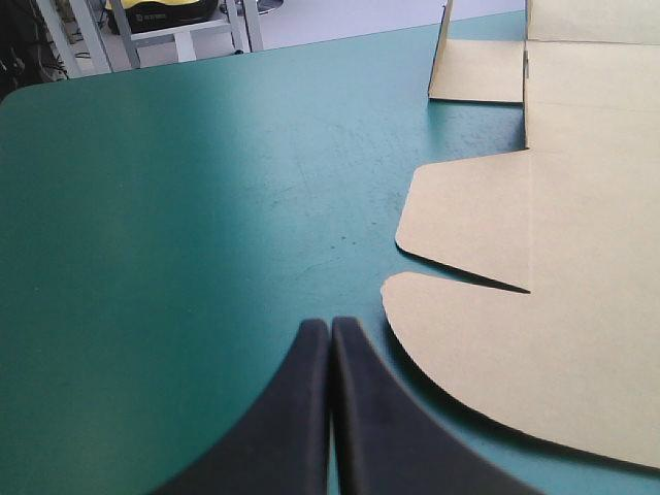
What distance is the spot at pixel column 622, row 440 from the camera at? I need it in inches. 10.6 inches
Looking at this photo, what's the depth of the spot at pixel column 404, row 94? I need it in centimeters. 60.1 centimeters
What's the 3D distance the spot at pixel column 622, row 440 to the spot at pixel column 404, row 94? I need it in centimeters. 42.9 centimeters
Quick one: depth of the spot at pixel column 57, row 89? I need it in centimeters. 68.6 centimeters
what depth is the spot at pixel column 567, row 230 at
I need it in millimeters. 398 millimeters
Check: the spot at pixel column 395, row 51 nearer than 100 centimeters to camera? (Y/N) Y
